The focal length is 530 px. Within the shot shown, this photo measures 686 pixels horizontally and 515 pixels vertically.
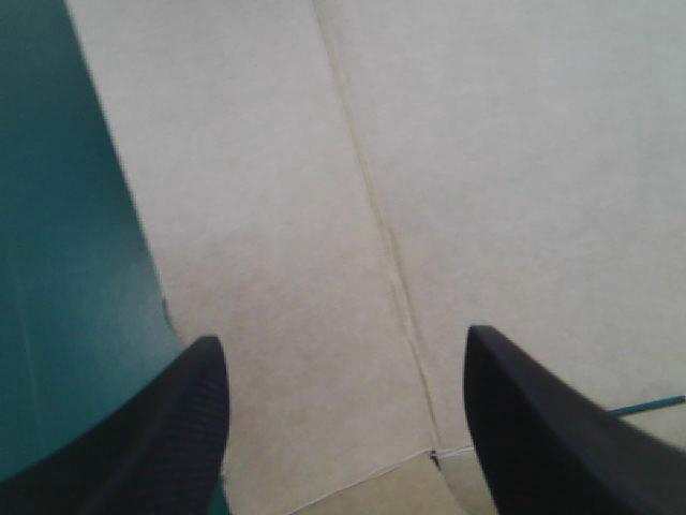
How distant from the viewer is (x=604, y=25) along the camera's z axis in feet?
0.788

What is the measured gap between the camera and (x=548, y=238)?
250mm

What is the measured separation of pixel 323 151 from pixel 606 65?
133 millimetres

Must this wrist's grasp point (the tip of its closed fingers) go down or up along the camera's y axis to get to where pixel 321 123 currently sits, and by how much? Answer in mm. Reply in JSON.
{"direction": "up", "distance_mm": 82}

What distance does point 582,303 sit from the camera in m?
0.252

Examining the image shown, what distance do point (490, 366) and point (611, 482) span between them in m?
0.038

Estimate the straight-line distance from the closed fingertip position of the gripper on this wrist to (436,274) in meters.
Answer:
0.143

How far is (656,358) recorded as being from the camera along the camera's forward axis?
25.1cm

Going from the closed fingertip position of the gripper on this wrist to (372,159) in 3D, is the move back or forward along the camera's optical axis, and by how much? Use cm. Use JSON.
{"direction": "forward", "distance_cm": 13.2}

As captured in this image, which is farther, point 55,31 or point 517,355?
point 55,31

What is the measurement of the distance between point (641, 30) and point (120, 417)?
10.19 inches

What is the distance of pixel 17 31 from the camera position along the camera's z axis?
0.262 m

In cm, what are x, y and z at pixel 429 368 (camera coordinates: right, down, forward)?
(4.4, 6.6, 25.6)

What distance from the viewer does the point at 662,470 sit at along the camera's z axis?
0.065 meters

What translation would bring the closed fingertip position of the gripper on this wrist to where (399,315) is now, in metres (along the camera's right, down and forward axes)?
(0.028, 0.010, 0.136)

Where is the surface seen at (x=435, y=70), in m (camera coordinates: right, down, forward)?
(0.045, -0.075, 0.247)

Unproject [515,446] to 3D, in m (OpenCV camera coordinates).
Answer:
(0.030, 0.037, 0.091)

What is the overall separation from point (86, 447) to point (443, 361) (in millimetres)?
202

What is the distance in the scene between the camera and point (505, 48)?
244 mm

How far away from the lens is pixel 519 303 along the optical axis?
0.254 m

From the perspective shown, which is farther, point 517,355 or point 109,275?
point 109,275

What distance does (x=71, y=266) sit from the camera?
26.9 centimetres

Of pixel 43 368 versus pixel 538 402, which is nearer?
pixel 538 402

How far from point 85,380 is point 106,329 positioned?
0.029 meters

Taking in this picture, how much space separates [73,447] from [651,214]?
250 millimetres
